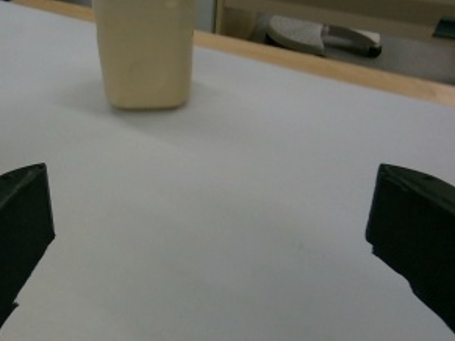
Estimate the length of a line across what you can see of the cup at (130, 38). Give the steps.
True size ≈ 7.8 cm
Edges: (97, 38), (193, 38)
Size in the image = 193 - 97 = 96 px
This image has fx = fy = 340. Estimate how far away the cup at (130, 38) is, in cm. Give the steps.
Depth = focal length × true size / size in the image = 340 × 7.8 / 96 = 27.6 cm
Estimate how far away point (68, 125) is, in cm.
31.0
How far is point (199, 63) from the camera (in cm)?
40.5
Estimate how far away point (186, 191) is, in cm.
24.9
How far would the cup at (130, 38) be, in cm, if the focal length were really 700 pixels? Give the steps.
Depth = focal length × true size / size in the image = 700 × 7.8 / 96 = 56.9 cm
